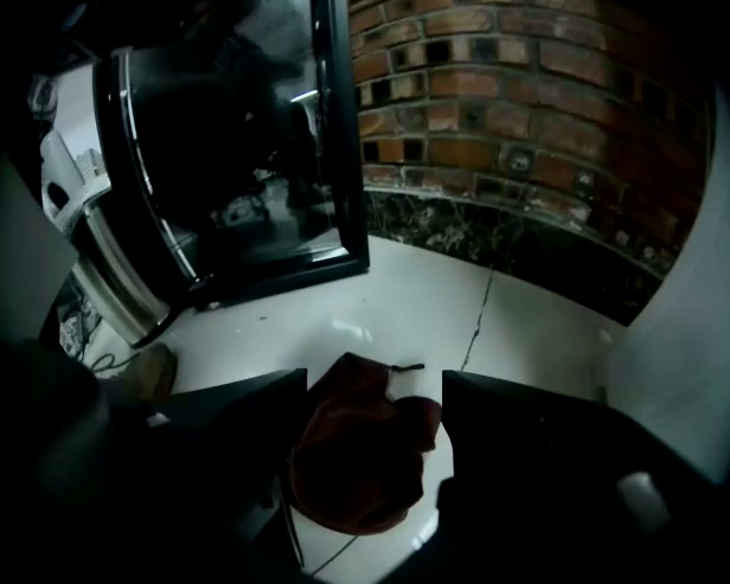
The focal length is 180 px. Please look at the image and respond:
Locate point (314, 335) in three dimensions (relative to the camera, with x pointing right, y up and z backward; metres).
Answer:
(-0.071, -0.062, -0.244)

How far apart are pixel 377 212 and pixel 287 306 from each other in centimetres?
28.8

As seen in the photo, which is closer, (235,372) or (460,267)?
(235,372)

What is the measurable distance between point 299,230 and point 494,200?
331 mm

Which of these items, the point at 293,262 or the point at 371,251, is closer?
the point at 293,262

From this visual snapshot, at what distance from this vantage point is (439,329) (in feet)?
0.748

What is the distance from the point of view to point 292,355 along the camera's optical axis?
223 millimetres

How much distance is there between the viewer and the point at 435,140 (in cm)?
24.1

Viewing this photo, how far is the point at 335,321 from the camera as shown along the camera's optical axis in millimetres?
260

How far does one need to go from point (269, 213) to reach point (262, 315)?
16.6 centimetres

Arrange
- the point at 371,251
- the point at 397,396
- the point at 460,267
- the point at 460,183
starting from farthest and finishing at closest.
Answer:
the point at 371,251 → the point at 460,267 → the point at 460,183 → the point at 397,396

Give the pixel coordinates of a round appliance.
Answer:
(97,199)

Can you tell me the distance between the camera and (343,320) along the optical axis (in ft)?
0.850

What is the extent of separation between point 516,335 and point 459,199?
244 millimetres

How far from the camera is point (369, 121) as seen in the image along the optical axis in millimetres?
283

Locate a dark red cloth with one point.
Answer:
[358, 460]

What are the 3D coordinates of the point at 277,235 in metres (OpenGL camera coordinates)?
(-0.140, 0.090, -0.265)

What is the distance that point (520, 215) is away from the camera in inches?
8.67

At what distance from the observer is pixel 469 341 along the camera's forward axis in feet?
0.679
